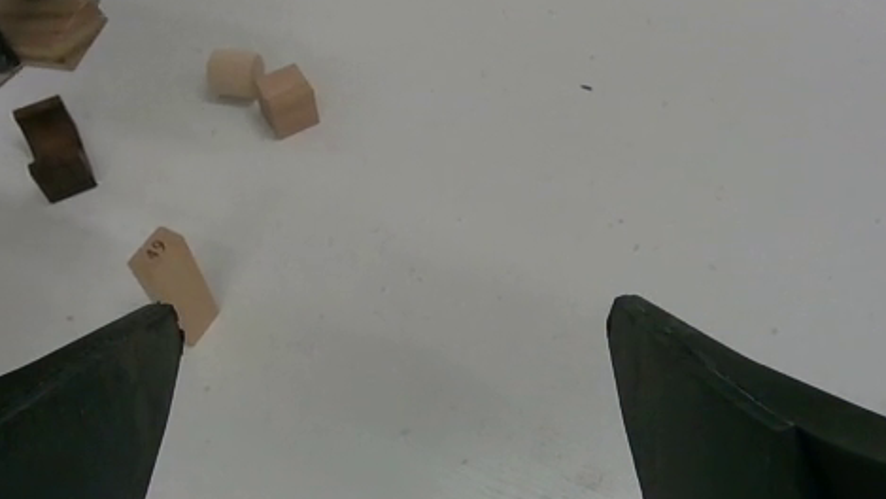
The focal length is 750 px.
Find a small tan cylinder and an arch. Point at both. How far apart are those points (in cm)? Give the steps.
Small tan cylinder: at (233, 74), depth ≈ 48.6 cm
Arch: at (53, 146), depth ≈ 46.7 cm
Offset across the image ≈ 11.9 cm
Depth offset = 48.6 - 46.7 = 1.9 cm
Distance = √(offset across the image² + depth offset²) = √(11.9² + 1.9²) = 12.1 cm
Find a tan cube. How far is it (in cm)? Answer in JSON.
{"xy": [288, 101], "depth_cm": 46.4}
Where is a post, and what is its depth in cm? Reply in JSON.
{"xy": [174, 284], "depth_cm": 36.0}
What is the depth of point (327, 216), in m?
0.446
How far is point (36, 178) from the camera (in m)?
0.435
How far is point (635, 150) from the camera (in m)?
0.471
